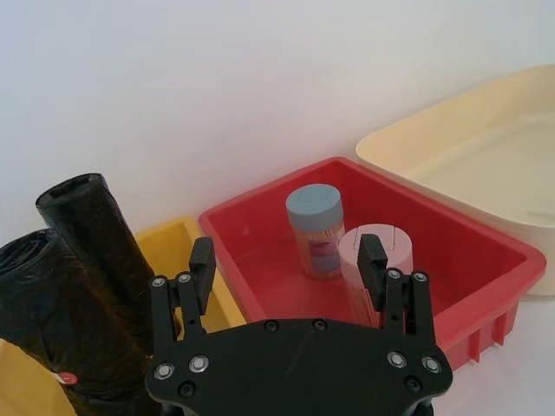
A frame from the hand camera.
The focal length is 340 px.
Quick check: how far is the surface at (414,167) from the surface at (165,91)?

Around 33.0 centimeters.

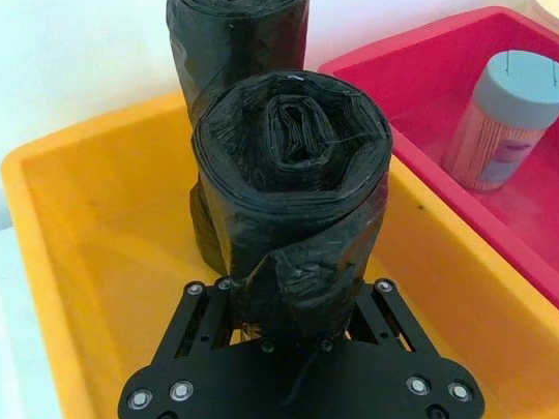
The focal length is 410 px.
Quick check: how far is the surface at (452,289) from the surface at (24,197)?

Around 20.9 centimeters.

